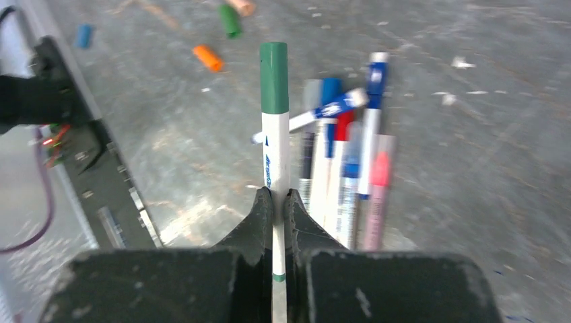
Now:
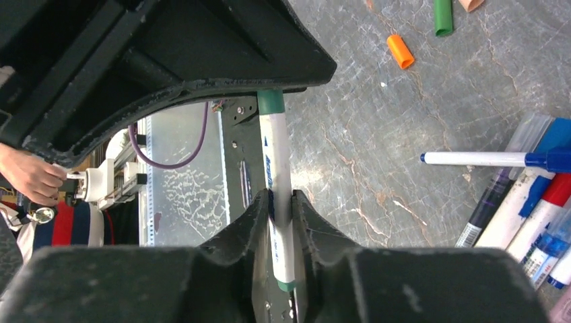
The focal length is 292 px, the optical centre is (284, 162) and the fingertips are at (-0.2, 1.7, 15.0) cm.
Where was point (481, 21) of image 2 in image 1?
[257, 22]
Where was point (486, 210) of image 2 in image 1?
[306, 163]
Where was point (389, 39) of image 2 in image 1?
[195, 50]
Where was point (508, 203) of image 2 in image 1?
[316, 151]
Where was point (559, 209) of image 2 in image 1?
[346, 143]
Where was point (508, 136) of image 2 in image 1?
[301, 101]
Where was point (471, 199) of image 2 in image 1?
[297, 159]
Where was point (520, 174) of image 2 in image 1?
[316, 127]
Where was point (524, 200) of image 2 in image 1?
[324, 145]
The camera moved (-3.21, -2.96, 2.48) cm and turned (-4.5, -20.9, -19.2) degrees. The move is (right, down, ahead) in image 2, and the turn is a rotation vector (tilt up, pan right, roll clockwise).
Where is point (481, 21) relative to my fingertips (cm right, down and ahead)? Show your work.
Same point in image 1: (257, 22)
Lens distortion: small
With the camera's turn undone = (257, 22) rotated by (4.5, 20.9, 19.2) degrees = (423, 0)
Parallax in x = 423 − 481 = -58 px
Pixels from centre = 423 − 284 = 139 px
Depth = (focal length × move right − pixels from centre × move ahead) ÷ parallax = (292 × (-3.21) − 139 × 2.48) ÷ (-58) = (-937.32 − 344.72) ÷ (-58) = -1282.04 ÷ (-58) = 22.1 cm
Right of the camera ≈ 15.2 cm
Down from the camera ≈ -10.8 cm
Offset = (right, down, depth) − fingertips = (15.2, -10.8, 22.1) − (-0.2, 1.7, 15.0) = (15.4, -12.5, 7.1) cm
Would closing now pinch that exact spot? no
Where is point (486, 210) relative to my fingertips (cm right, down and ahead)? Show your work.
Same point in image 1: (306, 163)
Lens distortion: small
With the camera's turn undone = (306, 163) rotated by (4.5, 20.9, 19.2) degrees = (422, 166)
Parallax in x = 422 − 486 = -64 px
Pixels from centre = 422 − 284 = 138 px
Depth = (focal length × move right − pixels from centre × move ahead) ÷ parallax = (292 × (-3.21) − 138 × 2.48) ÷ (-64) = (-937.32 − 342.24) ÷ (-64) = -1279.56 ÷ (-64) = 20.0 cm
Right of the camera ≈ 14.0 cm
Down from the camera ≈ 3.3 cm
Offset = (right, down, depth) − fingertips = (14.0, 3.3, 20.0) − (-0.2, 1.7, 15.0) = (14.2, 1.6, 5.0) cm
Would closing now pinch that exact spot? no
